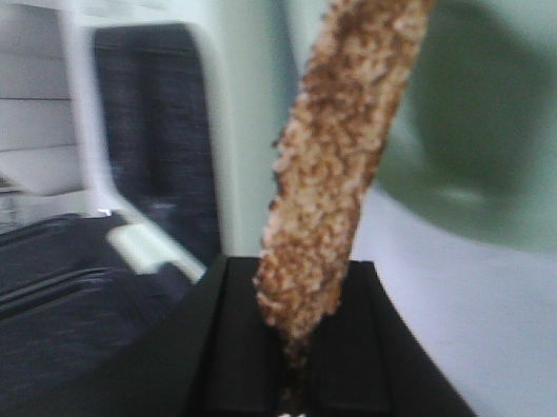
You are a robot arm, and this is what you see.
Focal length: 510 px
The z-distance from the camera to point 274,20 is 0.263 m.
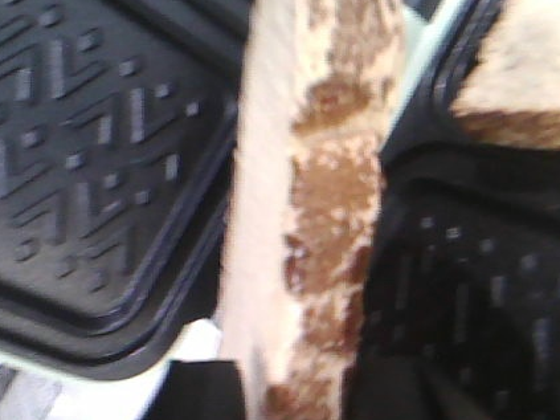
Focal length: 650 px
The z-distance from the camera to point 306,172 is 0.103 m.
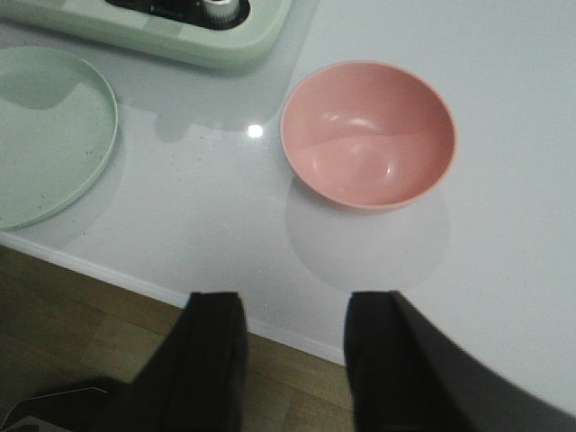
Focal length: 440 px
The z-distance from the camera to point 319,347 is 0.330 m.
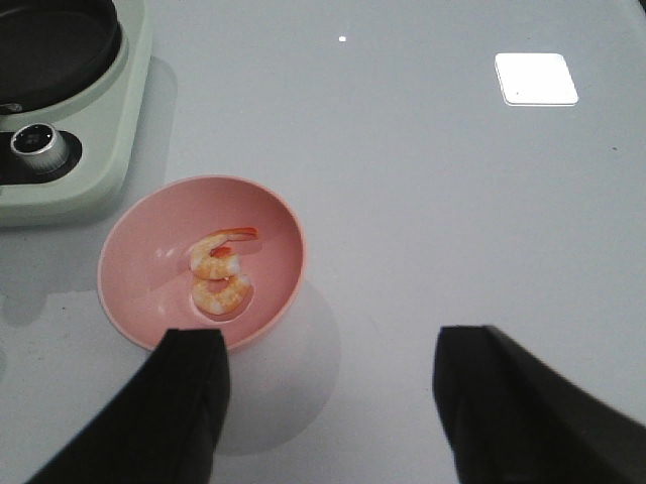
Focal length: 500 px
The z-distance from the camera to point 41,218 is 0.365 m.
